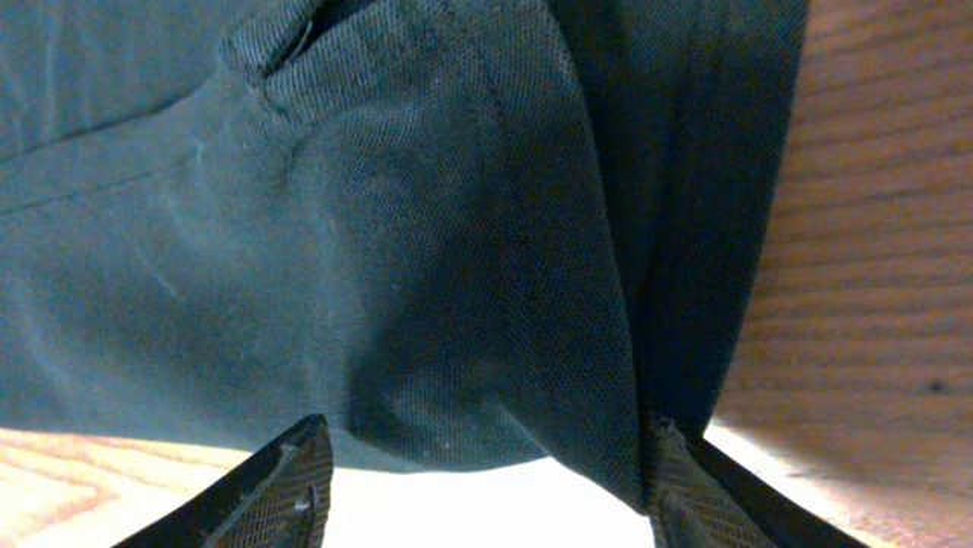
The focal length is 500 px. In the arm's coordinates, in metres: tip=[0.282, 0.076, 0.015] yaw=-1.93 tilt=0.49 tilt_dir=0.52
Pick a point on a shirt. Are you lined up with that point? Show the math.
Shirt: pixel (380, 229)
Spot straight below the gripper: (509, 420)
Offset right in the picture: about -0.031 m
Offset up in the picture: about 0.042 m
Picture right, in the arm's axes = (cos(yaw), sin(yaw)) = (cos(-1.93), sin(-1.93)) = (-0.352, -0.936)
Picture up, in the arm's axes = (-sin(yaw), cos(yaw)) = (0.936, -0.352)
Move = offset right * picture right + offset up * picture up = -0.031 * (-0.352, -0.936) + 0.042 * (0.936, -0.352) = (0.050, 0.014) m
Goal = tip + move = (0.282, 0.076) + (0.050, 0.014) = (0.332, 0.090) m
Distance to move = sqrt(0.050^2 + 0.014^2) = 0.052 m
Lined up (within 0.02 m)? 0.052 >= 0.02, so no
